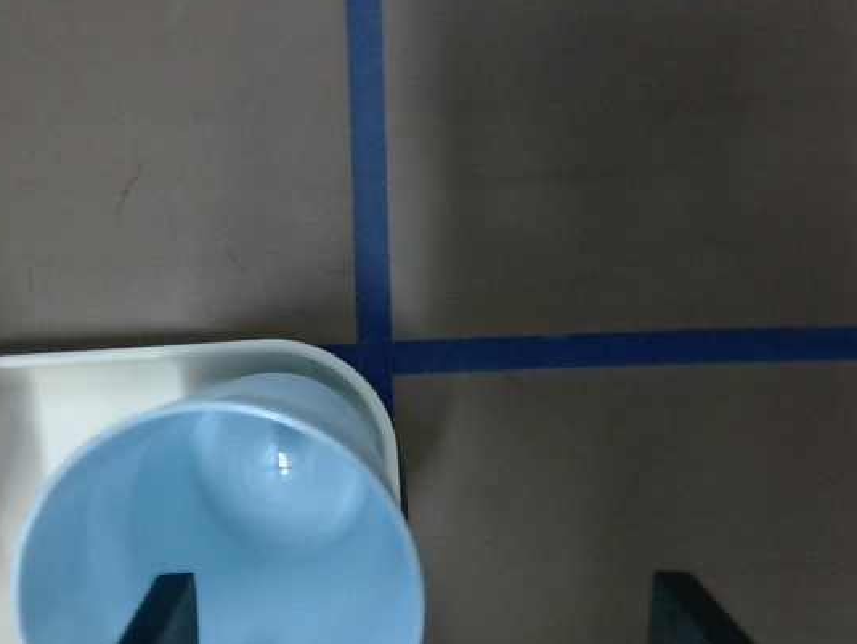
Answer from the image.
**Question:** Which direction and how far sideways to align the fingertips with the blue cup at (249, 485)?
1) 4.9 centimeters left
2) 4.9 centimeters right
**Answer:** 1

**Question:** Distance from the jaw tips to the blue cup at (249, 485) along the approach axis?
1) 3.2 centimeters
2) 6.0 centimeters
3) 1.7 centimeters
**Answer:** 2

**Question:** vertical offset, wrist-cam image, gripper line to the blue cup at (249, 485)
**Answer:** 0.2 centimeters up

